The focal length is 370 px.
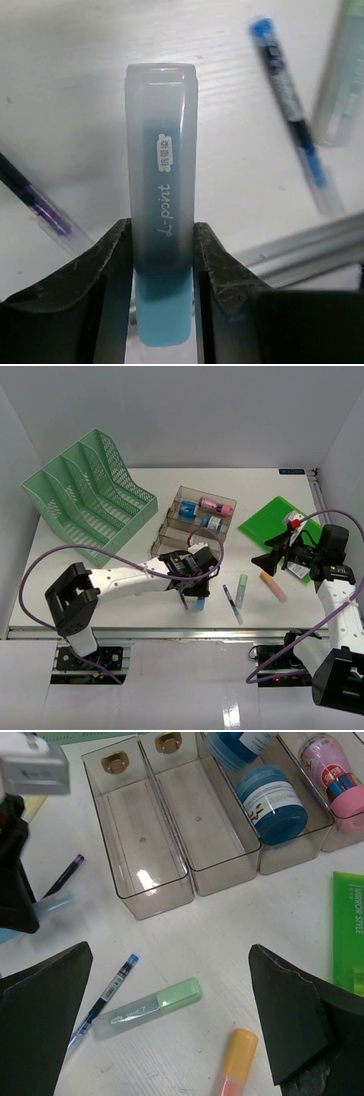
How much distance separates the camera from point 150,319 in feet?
0.488

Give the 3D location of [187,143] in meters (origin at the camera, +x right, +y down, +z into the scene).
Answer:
(0.002, -0.012, 0.118)

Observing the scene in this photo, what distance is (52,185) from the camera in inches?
7.75

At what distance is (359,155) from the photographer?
0.247 meters

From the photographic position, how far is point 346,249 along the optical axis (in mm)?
286

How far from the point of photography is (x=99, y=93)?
7.22 inches

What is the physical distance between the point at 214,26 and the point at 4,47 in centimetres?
9.9

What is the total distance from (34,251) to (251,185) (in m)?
0.136

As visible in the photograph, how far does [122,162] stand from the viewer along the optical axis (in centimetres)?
20.2

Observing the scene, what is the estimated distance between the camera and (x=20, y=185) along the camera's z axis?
187 mm

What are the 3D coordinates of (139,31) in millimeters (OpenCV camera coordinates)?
(-20, -72, 176)

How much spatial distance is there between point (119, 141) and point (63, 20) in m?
0.063

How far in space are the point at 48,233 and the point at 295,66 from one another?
0.168m

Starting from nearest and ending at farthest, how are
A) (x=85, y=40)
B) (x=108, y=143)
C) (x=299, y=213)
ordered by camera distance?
(x=85, y=40), (x=108, y=143), (x=299, y=213)

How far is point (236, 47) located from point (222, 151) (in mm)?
58

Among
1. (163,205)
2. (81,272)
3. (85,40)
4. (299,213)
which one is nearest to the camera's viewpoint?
(81,272)

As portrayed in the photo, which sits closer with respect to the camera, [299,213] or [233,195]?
[233,195]

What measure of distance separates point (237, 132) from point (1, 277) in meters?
0.162

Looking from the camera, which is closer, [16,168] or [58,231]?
[16,168]

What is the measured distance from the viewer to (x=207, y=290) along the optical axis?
0.082 meters

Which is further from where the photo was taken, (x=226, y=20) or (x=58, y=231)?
(x=58, y=231)

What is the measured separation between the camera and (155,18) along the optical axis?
0.175 meters

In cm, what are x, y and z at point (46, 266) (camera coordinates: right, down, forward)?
(-8.1, 5.1, 21.8)
